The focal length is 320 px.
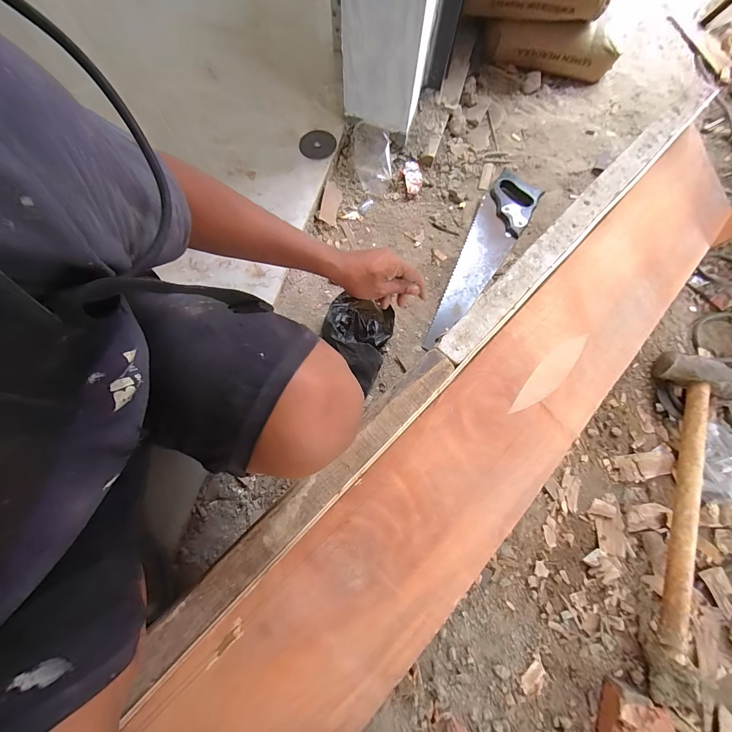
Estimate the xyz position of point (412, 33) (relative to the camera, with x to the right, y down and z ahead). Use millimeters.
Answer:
(90, -648, 630)

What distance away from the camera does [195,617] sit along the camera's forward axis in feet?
1.217

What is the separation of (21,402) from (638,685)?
2.886 ft

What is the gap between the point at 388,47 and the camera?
0.657 m

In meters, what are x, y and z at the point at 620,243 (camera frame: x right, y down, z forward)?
(0.516, -0.249, 0.657)

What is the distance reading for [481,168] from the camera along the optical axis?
86.0 centimetres

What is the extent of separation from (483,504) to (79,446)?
51.2 centimetres

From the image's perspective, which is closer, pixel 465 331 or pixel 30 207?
pixel 30 207

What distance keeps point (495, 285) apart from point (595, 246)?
0.283 m

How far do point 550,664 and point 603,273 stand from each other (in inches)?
27.89

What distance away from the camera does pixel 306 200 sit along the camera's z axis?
2.448 feet

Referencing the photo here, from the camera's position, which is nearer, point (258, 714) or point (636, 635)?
point (258, 714)

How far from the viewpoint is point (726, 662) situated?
0.550 meters

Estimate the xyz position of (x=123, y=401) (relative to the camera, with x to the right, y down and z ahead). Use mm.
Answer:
(-167, 25, 223)

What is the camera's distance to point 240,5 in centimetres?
88.7

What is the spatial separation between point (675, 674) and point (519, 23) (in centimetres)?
150.4

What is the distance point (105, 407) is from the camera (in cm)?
20.8

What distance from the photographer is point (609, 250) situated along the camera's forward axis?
2.122 ft

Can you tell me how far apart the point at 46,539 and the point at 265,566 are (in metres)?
0.241

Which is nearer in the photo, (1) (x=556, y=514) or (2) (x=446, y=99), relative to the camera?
(1) (x=556, y=514)

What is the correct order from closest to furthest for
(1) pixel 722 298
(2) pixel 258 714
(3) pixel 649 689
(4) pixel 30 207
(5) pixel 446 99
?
(4) pixel 30 207 < (2) pixel 258 714 < (3) pixel 649 689 < (1) pixel 722 298 < (5) pixel 446 99

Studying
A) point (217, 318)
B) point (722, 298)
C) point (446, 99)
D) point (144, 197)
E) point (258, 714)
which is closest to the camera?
point (144, 197)

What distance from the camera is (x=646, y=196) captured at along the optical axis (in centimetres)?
68.1
